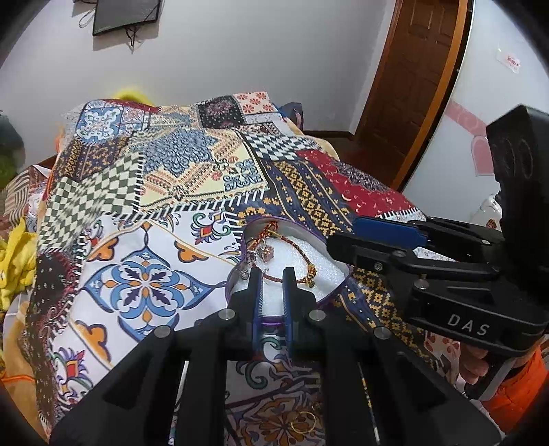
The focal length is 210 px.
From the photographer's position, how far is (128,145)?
13.36 inches

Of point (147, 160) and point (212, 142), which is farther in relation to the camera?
point (212, 142)

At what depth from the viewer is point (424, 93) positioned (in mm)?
1131

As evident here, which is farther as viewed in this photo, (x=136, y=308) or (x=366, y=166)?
(x=366, y=166)

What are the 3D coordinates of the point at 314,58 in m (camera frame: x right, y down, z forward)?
(0.305, -1.271, 1.275)

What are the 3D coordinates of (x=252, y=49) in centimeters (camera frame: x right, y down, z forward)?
(-15.4, -113.7, 105.3)

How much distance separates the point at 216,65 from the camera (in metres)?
1.047

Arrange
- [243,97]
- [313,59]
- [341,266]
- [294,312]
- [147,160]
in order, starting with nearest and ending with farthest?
[294,312] < [341,266] < [147,160] < [243,97] < [313,59]

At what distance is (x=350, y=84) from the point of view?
63.25 inches

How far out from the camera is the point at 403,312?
63 mm

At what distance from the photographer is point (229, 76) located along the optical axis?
3.766 feet

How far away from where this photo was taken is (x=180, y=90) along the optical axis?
106.0 cm

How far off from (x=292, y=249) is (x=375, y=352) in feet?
0.451

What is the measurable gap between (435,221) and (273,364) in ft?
0.532

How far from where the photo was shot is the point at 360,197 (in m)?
0.291

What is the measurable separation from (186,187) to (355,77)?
2.051 m

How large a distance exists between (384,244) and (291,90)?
1.699 meters

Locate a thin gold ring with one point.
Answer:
[303, 424]
